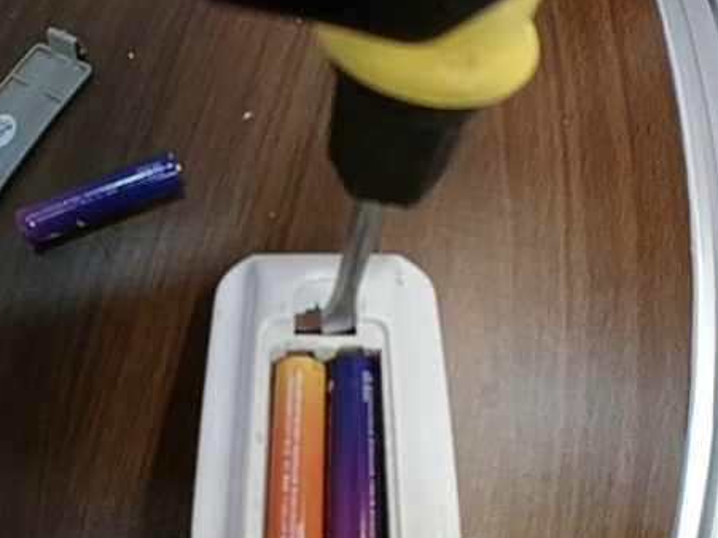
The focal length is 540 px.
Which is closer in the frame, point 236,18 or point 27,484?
point 27,484

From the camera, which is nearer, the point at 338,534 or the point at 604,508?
the point at 338,534

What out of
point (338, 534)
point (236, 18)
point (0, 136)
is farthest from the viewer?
point (236, 18)

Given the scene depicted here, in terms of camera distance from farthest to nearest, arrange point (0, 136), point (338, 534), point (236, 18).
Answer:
point (236, 18) > point (0, 136) > point (338, 534)

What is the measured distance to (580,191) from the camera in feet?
0.529

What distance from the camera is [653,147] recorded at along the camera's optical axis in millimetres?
176

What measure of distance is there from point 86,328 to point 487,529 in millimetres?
113

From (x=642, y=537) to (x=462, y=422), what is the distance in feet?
0.238

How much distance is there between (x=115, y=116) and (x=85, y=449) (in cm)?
9.0

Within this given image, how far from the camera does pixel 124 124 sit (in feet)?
0.444

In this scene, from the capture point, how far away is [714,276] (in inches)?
6.55

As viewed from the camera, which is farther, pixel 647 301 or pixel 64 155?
pixel 647 301

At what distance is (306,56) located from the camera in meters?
0.154

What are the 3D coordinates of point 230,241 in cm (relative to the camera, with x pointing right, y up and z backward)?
(-3.2, 0.7, -13.2)

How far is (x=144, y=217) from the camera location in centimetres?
12.9

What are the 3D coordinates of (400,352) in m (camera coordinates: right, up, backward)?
(0.008, -0.016, -0.104)

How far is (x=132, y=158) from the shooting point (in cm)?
13.3

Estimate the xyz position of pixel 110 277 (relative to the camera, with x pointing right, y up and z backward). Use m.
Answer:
(-0.061, -0.002, -0.123)

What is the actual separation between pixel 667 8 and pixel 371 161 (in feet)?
0.808

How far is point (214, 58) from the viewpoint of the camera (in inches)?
5.80

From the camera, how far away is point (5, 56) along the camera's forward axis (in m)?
0.134

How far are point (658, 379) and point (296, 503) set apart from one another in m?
0.123

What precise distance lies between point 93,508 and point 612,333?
0.491 feet
